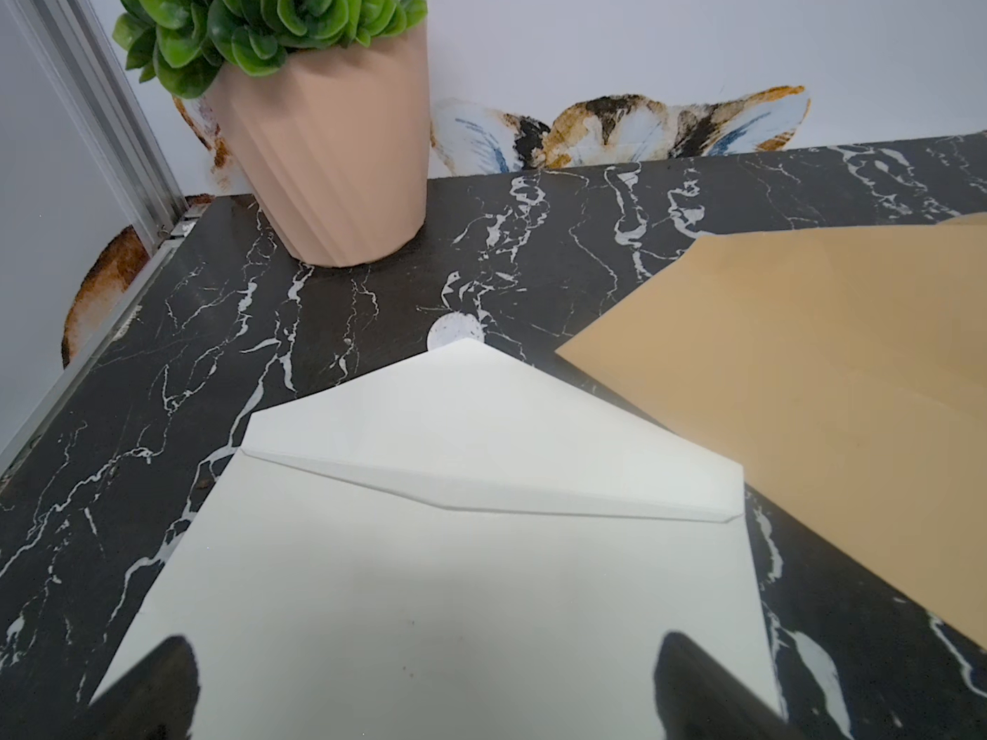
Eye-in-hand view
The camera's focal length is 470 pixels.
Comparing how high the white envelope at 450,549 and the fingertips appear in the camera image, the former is higher.
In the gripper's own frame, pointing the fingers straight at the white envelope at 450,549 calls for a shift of 1 centimetre right and 4 centimetres down.
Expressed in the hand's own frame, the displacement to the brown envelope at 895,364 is 21 centimetres right, 1 centimetre up and 13 centimetres forward.
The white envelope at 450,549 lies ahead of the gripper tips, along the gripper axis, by 7 centimetres.
